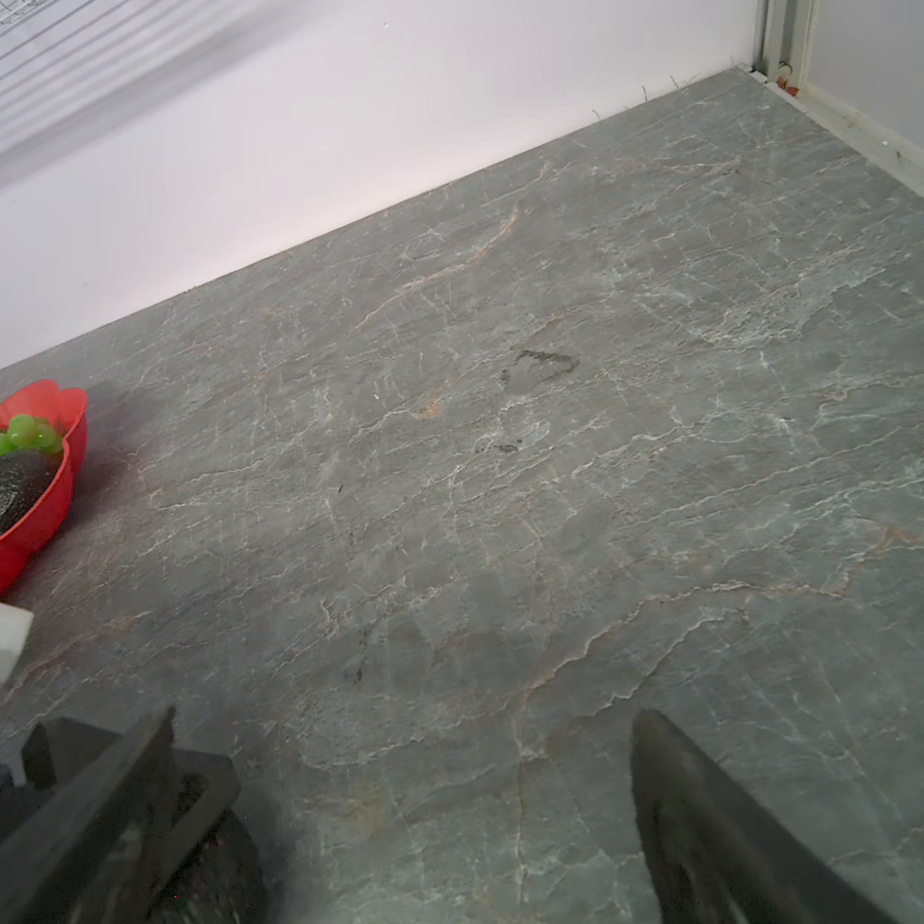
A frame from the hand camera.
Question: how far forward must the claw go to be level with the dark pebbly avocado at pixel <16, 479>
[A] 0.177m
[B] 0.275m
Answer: B

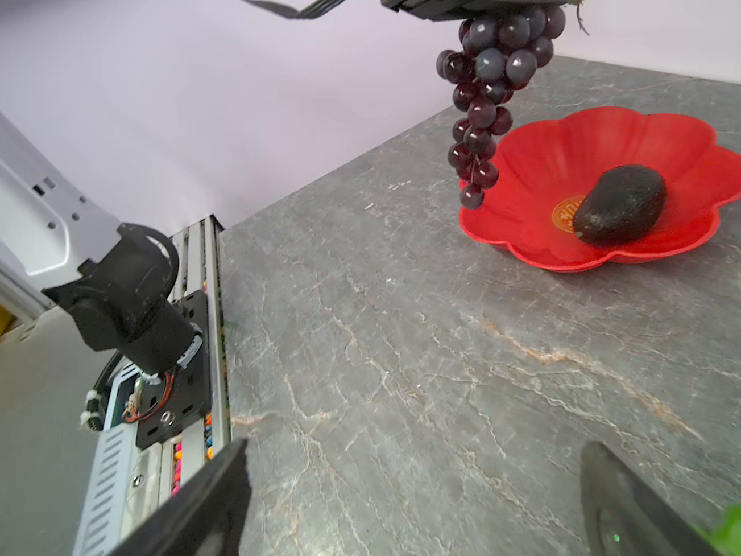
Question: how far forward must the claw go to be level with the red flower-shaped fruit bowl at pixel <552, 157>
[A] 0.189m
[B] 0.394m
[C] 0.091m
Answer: B

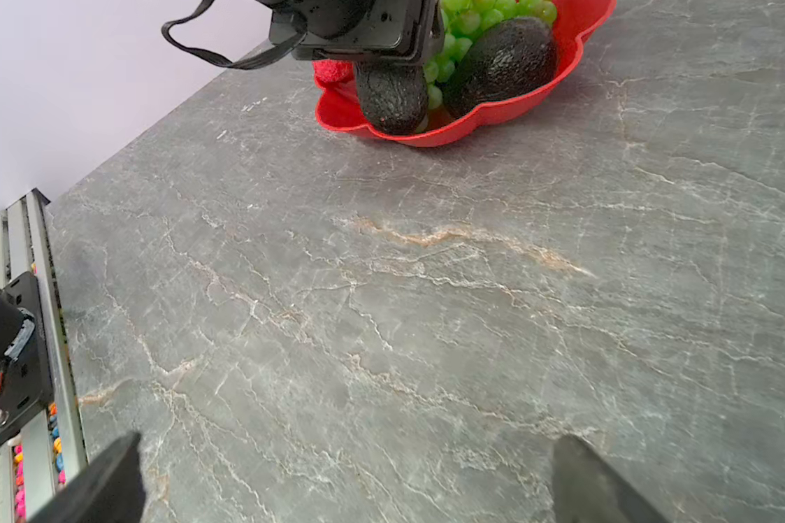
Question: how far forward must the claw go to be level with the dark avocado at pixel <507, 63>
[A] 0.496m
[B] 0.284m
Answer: B

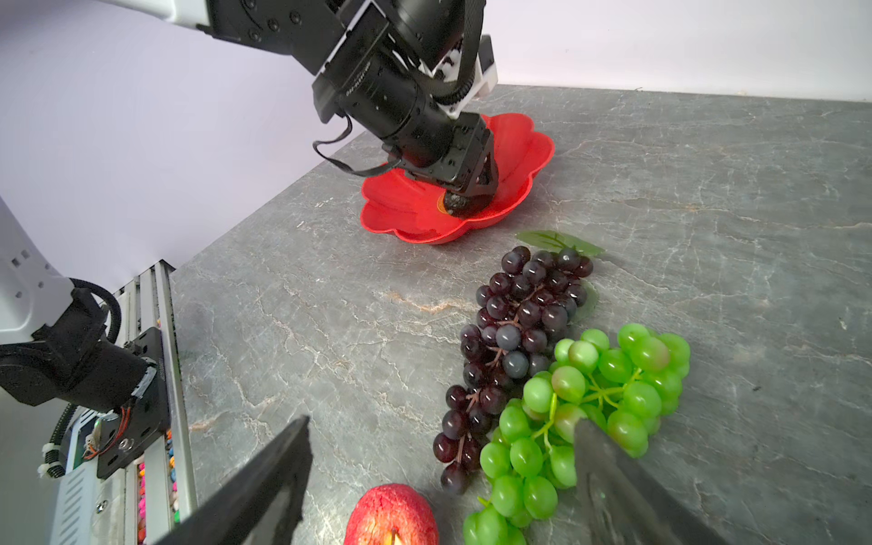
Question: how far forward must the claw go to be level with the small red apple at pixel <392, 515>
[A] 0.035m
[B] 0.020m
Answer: A

